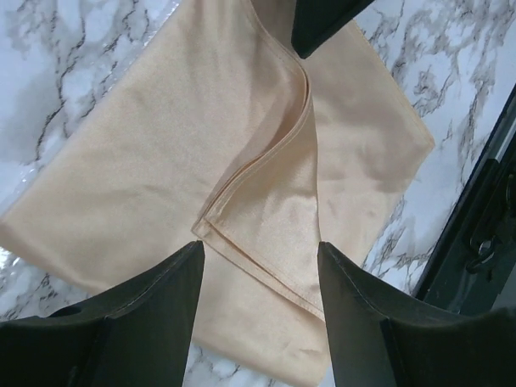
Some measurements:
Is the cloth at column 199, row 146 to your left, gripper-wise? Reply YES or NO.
YES

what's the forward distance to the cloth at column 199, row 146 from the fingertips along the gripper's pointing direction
Moving straight along its axis, the tool tip reaches the level of the cloth at column 199, row 146 after 98 millimeters.

